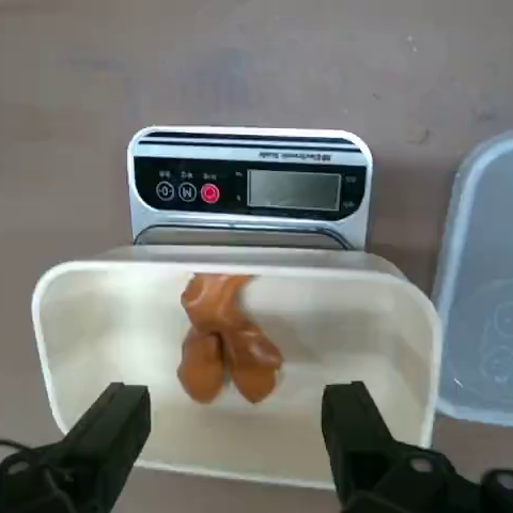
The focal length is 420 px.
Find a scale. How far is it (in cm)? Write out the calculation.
Position in the image: (249, 187)
Endpoints: (130, 184), (370, 190)
Span in the image = √((370 - 130)² + (190 - 184)²) = 240 px
Real span ≈ 14.6 cm
Depth = focal length · real span / span in the image = 420 · 14.6 / 240 = 25.6 cm
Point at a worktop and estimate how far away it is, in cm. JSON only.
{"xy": [17, 140], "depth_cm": 27.7}
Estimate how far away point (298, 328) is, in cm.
25.5
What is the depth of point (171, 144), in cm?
24.6
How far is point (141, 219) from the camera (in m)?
0.264
